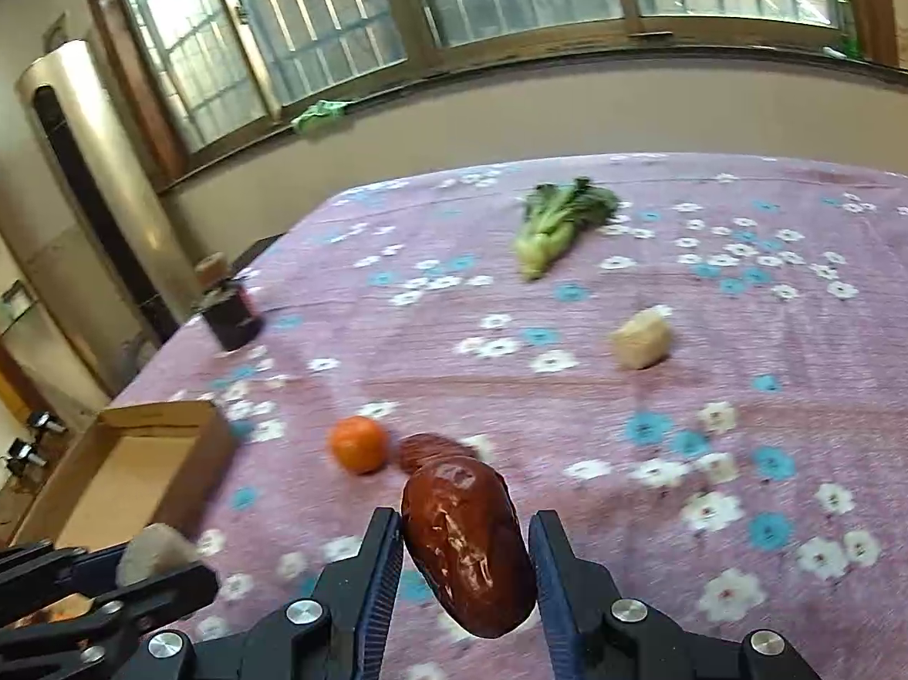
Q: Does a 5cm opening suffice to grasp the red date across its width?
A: yes
